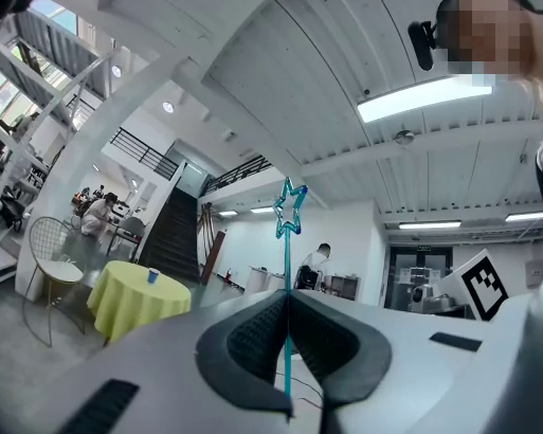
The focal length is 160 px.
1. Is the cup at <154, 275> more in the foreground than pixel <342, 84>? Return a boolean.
true
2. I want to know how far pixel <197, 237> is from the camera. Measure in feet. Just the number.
14.7
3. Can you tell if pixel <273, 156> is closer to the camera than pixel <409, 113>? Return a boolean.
false
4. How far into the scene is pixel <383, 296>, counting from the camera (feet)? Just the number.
11.5
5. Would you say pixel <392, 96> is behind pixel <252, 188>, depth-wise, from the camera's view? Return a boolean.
false
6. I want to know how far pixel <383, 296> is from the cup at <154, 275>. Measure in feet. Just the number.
16.2
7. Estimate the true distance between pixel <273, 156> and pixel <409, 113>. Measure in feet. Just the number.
5.8
